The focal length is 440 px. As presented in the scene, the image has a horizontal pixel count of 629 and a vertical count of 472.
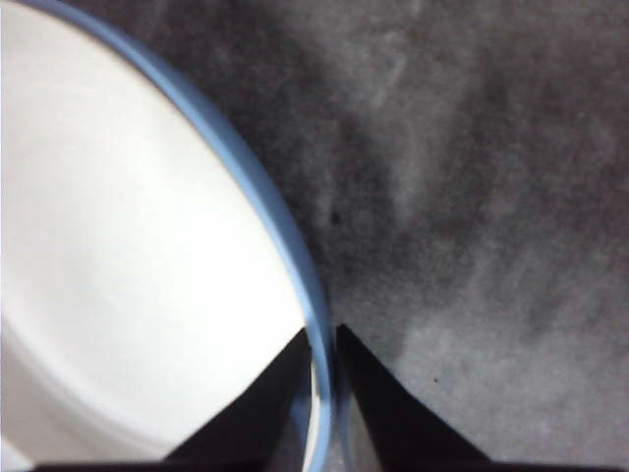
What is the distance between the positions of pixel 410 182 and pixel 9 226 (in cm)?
16.7

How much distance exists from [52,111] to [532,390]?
0.17 m

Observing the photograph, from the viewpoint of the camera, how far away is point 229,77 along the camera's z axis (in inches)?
4.92

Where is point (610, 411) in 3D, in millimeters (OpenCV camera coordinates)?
(72, 44, 110)

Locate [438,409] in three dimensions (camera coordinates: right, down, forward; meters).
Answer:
(0.036, 0.054, 0.137)

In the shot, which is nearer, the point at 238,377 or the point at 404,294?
the point at 404,294

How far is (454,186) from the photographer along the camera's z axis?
10.6cm

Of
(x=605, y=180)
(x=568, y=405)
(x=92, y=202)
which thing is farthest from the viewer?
(x=92, y=202)

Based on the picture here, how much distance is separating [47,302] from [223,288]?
0.10 metres

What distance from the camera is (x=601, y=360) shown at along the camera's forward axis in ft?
0.35

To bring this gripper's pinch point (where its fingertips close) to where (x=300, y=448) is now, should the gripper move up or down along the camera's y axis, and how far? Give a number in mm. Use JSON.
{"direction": "down", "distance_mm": 18}

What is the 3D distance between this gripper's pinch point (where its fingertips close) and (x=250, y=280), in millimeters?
33

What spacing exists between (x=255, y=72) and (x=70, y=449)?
18.8 centimetres

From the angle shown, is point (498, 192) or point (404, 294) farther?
point (404, 294)

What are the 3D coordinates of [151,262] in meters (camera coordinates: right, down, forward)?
(-0.061, 0.010, 0.159)

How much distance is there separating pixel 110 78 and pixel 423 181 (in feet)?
0.30

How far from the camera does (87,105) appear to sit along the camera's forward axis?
0.448ft

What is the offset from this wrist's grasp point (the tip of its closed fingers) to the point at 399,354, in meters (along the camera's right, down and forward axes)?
(0.023, 0.007, 0.013)

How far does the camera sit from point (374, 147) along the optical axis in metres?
0.11

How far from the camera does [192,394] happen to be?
0.18 meters

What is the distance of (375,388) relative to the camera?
0.285 ft

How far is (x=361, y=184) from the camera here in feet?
0.39

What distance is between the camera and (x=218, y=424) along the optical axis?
0.248 feet

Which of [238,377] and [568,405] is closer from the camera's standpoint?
[568,405]

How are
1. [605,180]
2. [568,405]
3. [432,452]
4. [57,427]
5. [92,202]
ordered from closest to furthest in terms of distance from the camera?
[432,452]
[605,180]
[568,405]
[92,202]
[57,427]

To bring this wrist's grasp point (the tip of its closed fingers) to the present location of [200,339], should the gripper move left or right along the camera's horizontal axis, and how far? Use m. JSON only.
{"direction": "left", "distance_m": 0.046}

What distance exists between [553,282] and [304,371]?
0.06 metres
